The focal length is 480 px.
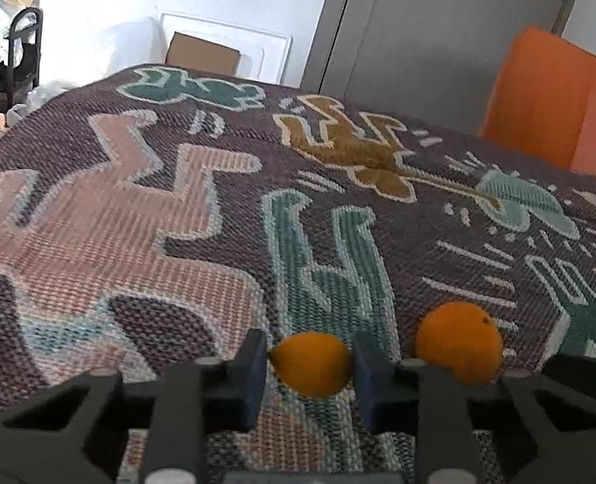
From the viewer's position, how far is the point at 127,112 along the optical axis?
1.106ft

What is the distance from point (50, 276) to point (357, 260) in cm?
15.9

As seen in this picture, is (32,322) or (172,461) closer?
(172,461)

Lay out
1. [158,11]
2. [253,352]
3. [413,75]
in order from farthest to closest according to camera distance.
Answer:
[413,75] > [158,11] > [253,352]

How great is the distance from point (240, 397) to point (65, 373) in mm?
100

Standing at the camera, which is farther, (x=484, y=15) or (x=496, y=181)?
(x=484, y=15)

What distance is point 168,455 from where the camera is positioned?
2.64 inches

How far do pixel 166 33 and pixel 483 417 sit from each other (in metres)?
1.68

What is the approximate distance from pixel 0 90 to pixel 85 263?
158.4cm

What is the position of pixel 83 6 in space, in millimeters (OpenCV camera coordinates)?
(-775, -837, 1448)

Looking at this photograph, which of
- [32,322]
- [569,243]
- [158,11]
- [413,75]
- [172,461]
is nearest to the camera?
[172,461]

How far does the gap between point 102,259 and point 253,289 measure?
7.2 cm

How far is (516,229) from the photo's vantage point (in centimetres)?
35.4

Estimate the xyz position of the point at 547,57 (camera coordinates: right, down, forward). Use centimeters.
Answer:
(42.4, -31.2, 69.6)

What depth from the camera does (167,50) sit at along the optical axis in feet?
4.99

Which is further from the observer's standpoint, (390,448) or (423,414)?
(390,448)

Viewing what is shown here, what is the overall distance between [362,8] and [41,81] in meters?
1.23

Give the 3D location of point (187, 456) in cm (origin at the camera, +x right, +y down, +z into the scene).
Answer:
(-1.7, 3.3, 6.7)

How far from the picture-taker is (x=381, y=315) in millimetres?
231

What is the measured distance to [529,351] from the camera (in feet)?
0.78

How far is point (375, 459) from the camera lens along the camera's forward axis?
0.17m

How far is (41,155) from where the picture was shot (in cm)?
26.7

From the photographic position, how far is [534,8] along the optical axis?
4.812 feet
